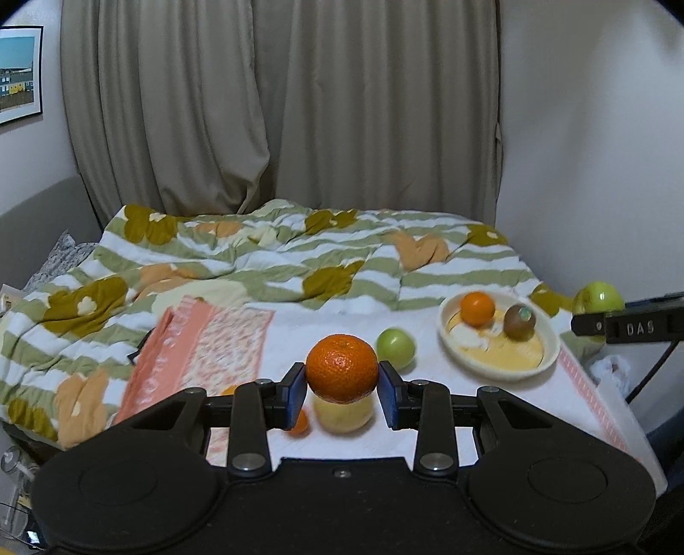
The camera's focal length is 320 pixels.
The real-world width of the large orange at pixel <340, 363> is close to 0.031 m.
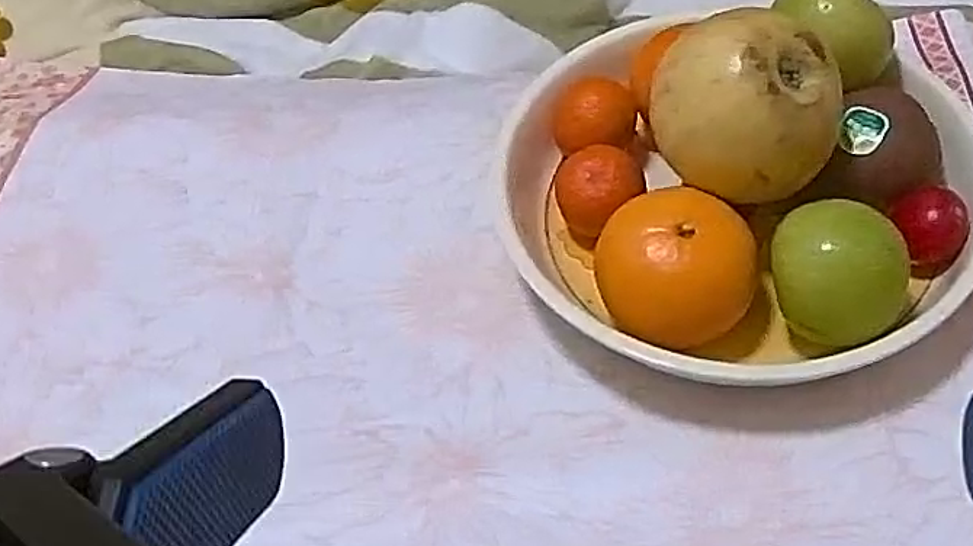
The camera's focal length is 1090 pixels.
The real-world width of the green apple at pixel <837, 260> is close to 0.048 m.
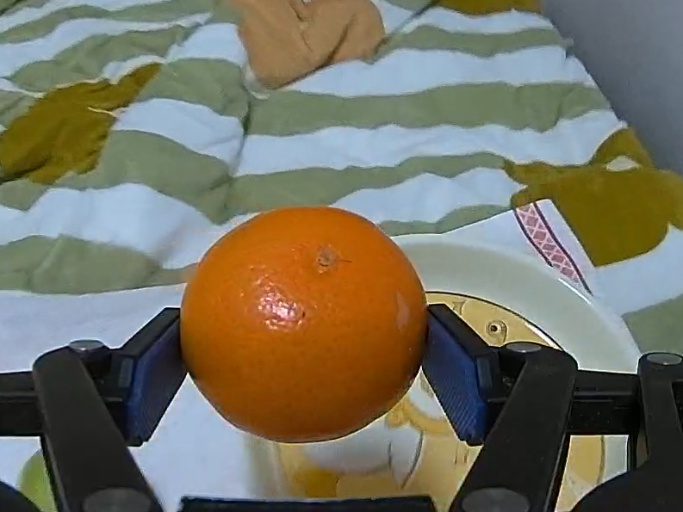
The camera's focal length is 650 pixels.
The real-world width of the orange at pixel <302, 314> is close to 0.053 m.
